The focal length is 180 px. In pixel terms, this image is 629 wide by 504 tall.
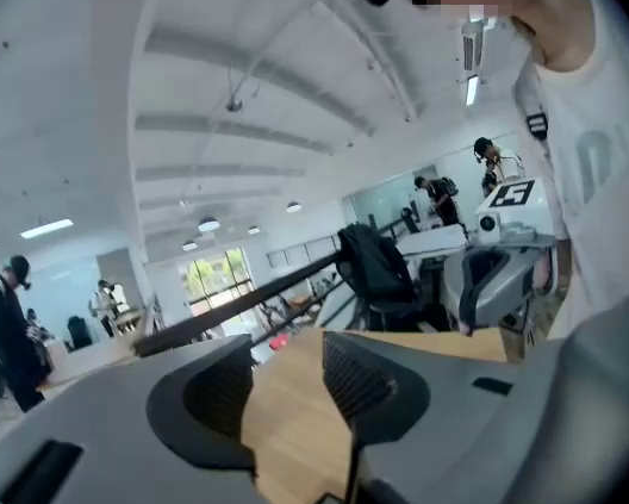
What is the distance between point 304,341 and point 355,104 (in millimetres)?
5013

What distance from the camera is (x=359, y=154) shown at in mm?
5538

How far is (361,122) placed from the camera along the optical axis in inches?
175.78

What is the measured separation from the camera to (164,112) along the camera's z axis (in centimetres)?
184.4

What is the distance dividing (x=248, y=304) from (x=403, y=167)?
20.501 ft

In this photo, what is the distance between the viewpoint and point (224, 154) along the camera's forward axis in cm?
367.9

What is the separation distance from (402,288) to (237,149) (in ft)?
14.582

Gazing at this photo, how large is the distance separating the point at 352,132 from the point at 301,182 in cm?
235.3

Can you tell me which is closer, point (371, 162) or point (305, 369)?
point (305, 369)

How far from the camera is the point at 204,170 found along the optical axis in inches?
149.42

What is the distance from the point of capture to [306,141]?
15.531 ft

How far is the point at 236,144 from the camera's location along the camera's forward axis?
3.549 meters

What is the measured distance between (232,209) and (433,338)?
649.5cm

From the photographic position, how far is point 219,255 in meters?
5.421

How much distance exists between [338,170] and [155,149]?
5227 mm

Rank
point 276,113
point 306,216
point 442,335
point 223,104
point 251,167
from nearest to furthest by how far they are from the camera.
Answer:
1. point 442,335
2. point 223,104
3. point 276,113
4. point 251,167
5. point 306,216

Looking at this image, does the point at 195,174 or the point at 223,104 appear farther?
the point at 195,174

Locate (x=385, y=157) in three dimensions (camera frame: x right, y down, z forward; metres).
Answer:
(2.360, -3.008, 5.368)

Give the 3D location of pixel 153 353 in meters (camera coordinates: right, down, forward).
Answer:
(-0.565, 0.377, 0.445)

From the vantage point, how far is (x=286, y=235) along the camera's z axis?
6520 mm

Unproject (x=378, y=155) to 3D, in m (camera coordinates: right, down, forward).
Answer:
(2.141, -3.104, 5.404)

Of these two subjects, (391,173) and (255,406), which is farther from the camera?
(391,173)

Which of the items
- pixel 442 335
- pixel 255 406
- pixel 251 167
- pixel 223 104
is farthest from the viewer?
pixel 251 167
